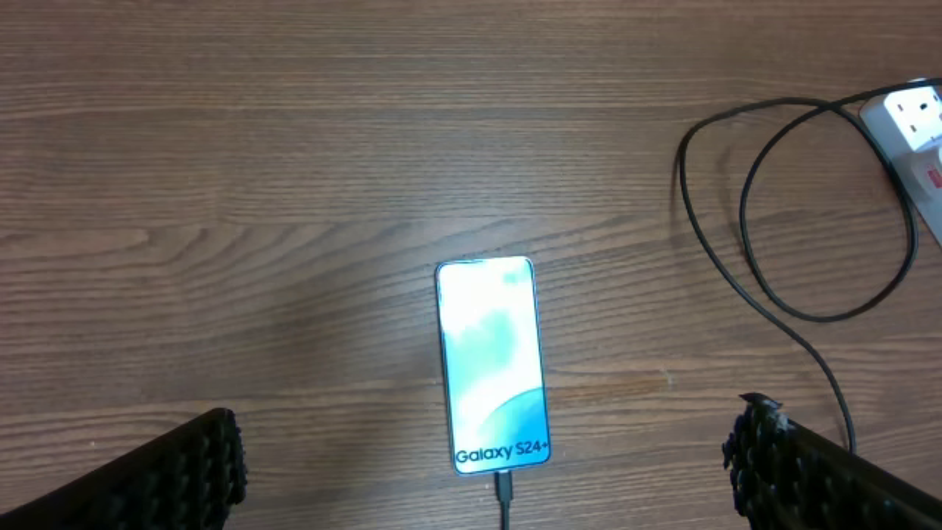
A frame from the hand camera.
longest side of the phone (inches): 6.2
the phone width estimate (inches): 2.9
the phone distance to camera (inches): 14.4
